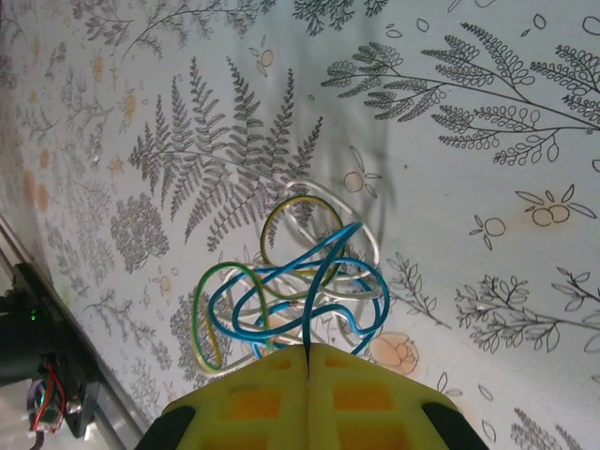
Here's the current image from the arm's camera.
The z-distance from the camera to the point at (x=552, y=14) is 3.9 inches.
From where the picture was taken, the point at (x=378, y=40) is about 5.2 inches away.
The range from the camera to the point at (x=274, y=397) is 2.8 inches.
